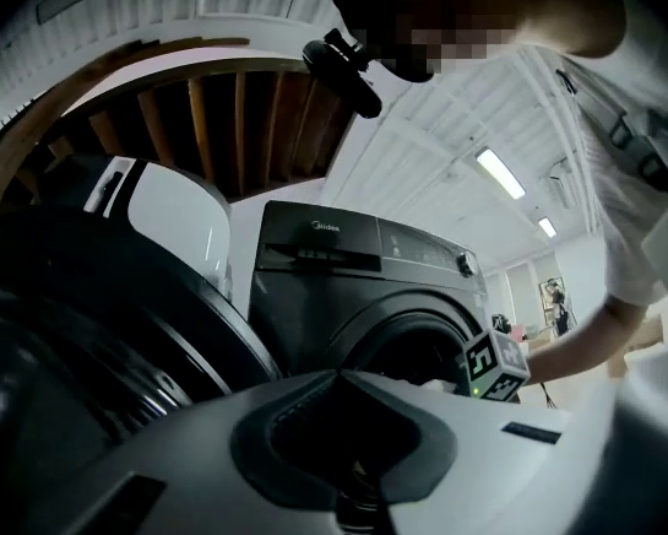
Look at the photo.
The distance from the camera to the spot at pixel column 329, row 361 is 0.2 m.
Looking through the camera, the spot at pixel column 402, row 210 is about 3.0 m away.
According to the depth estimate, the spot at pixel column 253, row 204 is 1.8 m from the camera.
